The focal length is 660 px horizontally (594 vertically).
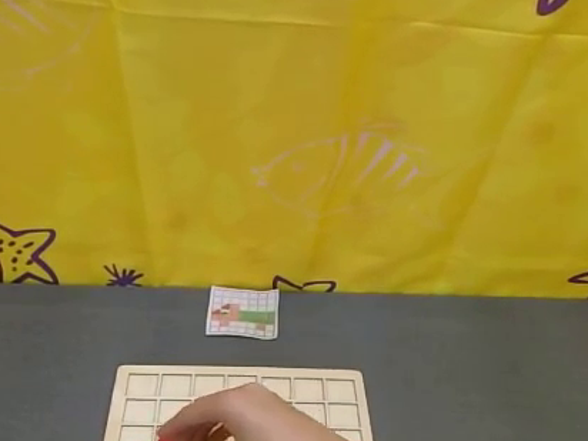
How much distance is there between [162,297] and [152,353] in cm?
9.1

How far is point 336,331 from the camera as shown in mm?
655

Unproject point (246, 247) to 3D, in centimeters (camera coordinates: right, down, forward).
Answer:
(-4.7, 3.0, 65.4)

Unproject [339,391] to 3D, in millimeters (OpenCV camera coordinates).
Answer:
(41, 172, 585)

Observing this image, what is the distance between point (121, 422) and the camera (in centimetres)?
53.2

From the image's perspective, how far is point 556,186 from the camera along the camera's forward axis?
63.0 centimetres

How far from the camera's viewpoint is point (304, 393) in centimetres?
57.7

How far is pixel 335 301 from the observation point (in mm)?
698

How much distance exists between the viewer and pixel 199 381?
22.61 inches

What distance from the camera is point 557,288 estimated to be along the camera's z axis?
2.365 ft

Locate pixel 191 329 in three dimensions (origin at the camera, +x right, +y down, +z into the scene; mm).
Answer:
(-100, 119, 637)

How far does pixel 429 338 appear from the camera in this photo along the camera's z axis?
2.162 ft

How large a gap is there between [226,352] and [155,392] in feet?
0.264

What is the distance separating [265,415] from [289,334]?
0.220 meters

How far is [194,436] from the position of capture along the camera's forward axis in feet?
1.583
